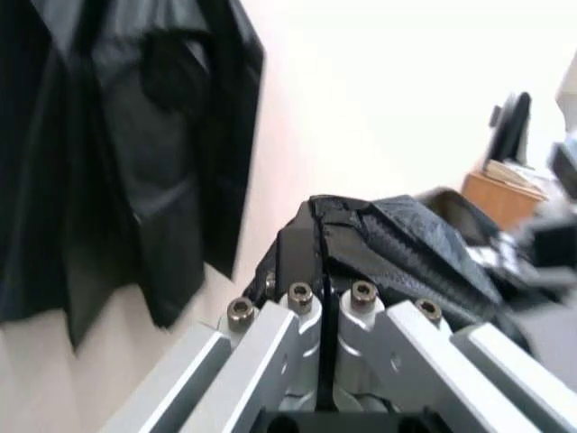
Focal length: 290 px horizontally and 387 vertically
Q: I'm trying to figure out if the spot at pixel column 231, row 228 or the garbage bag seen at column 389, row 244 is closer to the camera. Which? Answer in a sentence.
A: Out of the spot at pixel column 231, row 228 and the garbage bag seen at column 389, row 244, closest to the camera is the garbage bag seen at column 389, row 244.
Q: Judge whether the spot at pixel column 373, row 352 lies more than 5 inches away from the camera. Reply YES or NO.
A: NO
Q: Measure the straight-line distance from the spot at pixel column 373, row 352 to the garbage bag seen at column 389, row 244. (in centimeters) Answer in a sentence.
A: distance from the spot at pixel column 373, row 352 to the garbage bag seen at column 389, row 244 is roughly 5.0 centimeters
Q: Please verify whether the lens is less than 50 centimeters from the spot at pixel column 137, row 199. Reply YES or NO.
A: YES
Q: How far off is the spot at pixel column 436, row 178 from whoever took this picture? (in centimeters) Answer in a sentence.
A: The distance from the camera to the spot at pixel column 436, row 178 is 127.5 centimeters.
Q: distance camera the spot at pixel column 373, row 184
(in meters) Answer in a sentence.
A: In camera coordinates, the spot at pixel column 373, row 184 has a depth of 0.876 meters.
